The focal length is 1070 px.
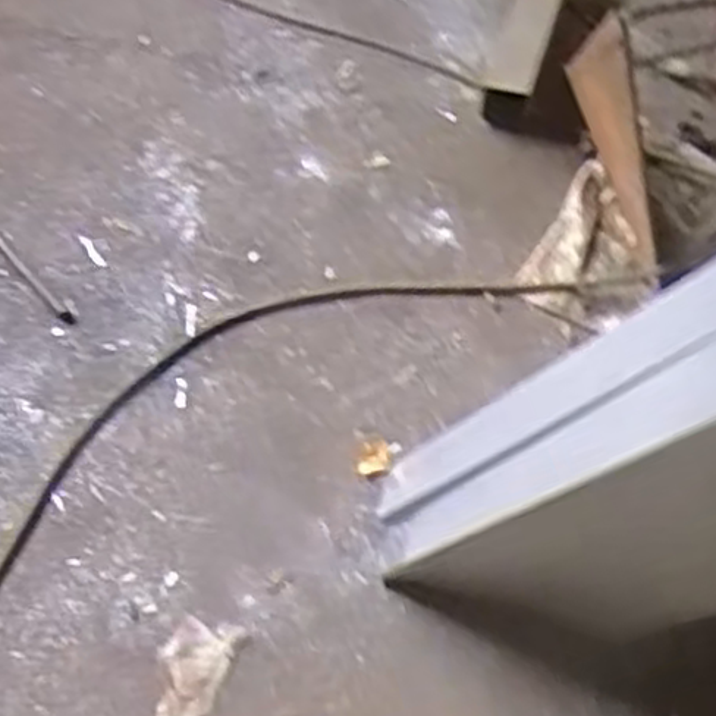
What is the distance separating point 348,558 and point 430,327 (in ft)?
1.264

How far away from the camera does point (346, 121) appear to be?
1939 mm

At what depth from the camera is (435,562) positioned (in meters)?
1.399

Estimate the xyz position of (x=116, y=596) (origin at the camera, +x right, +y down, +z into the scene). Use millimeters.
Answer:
(-337, 333, 1512)

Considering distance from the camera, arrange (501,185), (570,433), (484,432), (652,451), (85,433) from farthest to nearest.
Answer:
1. (501,185)
2. (85,433)
3. (484,432)
4. (570,433)
5. (652,451)

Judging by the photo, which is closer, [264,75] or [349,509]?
[349,509]

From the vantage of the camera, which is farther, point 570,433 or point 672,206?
point 672,206

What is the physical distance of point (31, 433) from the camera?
163.1 centimetres

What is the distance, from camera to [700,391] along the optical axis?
88.0 centimetres

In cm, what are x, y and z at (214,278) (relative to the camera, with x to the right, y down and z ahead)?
(-23.3, -13.1, 174.9)

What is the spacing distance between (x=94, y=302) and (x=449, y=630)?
77.4 centimetres

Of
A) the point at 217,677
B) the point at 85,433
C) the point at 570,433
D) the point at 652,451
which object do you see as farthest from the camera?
the point at 85,433

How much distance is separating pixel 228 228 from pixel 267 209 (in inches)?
2.88

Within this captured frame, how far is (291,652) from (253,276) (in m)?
0.614

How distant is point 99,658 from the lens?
147.9cm

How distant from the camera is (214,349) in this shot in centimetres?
168.9

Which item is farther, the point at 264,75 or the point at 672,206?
the point at 264,75

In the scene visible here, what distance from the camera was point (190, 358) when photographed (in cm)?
167.9

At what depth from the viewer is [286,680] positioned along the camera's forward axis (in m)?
1.420

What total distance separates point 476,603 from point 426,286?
52.9 cm

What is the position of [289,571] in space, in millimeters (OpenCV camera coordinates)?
(-94, 296, 1495)

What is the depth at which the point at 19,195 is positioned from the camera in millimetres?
1867

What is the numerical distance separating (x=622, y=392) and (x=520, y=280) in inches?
27.18
